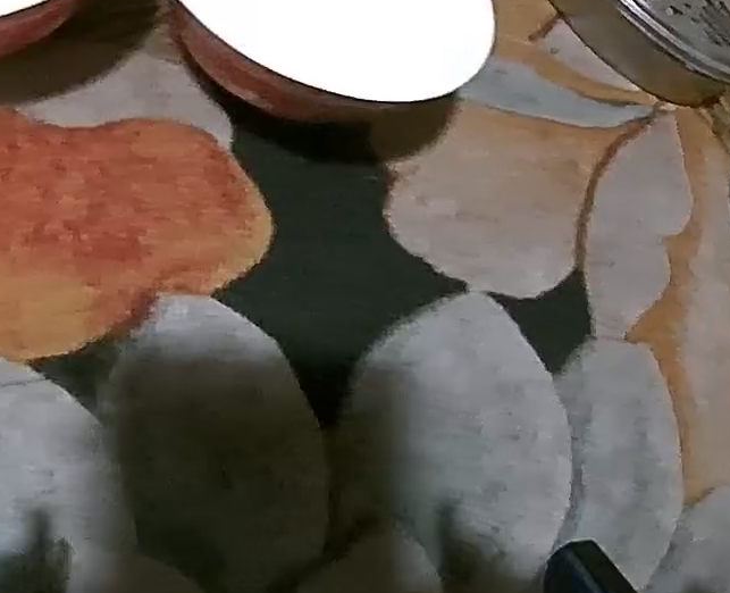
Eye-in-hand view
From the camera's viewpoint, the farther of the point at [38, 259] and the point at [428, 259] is the point at [428, 259].
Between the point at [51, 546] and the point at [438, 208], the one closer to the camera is the point at [51, 546].
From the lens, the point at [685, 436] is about 247 mm away.
